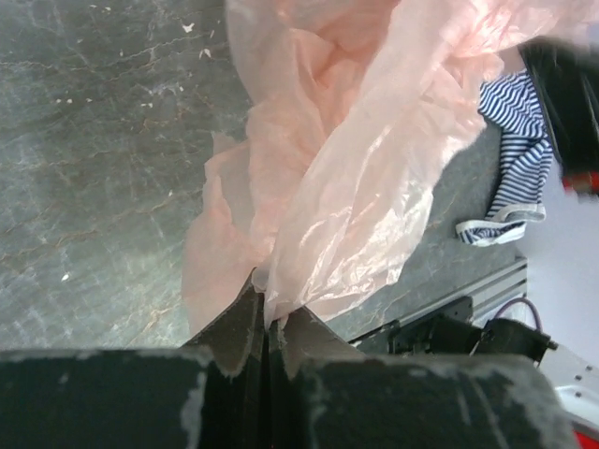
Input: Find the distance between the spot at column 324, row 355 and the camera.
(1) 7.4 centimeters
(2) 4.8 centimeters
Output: 1
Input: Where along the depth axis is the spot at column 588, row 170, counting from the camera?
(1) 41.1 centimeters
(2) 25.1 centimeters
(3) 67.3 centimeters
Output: 2
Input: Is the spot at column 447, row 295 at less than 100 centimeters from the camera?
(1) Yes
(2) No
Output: 1
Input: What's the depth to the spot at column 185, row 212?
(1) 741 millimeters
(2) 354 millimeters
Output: 2
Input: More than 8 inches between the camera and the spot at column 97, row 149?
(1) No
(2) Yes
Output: 2
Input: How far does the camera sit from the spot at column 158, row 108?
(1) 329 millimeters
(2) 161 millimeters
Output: 1
